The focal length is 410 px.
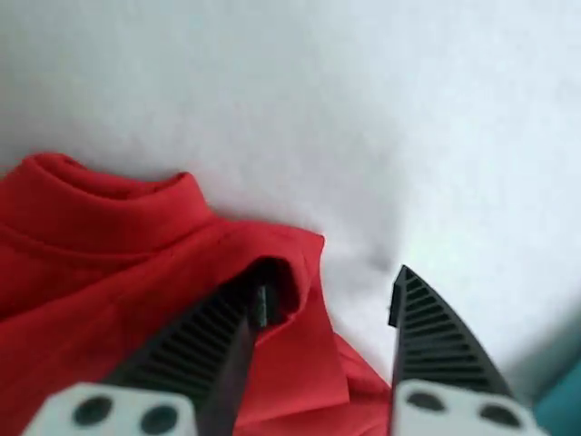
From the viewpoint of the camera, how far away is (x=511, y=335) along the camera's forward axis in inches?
5.31

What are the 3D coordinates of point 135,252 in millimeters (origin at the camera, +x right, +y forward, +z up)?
(-47, 119, -10)

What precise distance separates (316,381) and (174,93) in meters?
0.097

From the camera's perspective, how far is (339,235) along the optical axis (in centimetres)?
12.1

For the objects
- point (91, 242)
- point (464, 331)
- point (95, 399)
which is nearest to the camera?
point (95, 399)

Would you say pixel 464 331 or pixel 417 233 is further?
pixel 417 233

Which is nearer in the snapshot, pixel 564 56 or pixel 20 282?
pixel 564 56

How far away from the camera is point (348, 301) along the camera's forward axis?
0.433 ft

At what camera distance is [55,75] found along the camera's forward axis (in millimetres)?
104

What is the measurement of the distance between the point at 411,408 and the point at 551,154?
76 mm

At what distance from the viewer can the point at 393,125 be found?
10.6cm

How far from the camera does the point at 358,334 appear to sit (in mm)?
138

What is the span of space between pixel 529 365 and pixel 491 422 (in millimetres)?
86

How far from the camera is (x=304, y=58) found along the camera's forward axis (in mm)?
99

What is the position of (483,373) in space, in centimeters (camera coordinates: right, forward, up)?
(3.7, 8.3, -3.1)

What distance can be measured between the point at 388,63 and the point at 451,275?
66 mm

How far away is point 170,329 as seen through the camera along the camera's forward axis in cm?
9.6

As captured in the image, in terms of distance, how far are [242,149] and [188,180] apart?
18 mm

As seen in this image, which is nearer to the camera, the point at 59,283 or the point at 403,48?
the point at 403,48

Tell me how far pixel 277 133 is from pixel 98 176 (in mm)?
50

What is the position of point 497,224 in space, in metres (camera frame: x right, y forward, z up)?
(0.056, 0.117, -0.002)

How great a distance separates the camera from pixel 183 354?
0.091 meters

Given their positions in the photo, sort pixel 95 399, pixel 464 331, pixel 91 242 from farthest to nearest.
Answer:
pixel 91 242, pixel 464 331, pixel 95 399
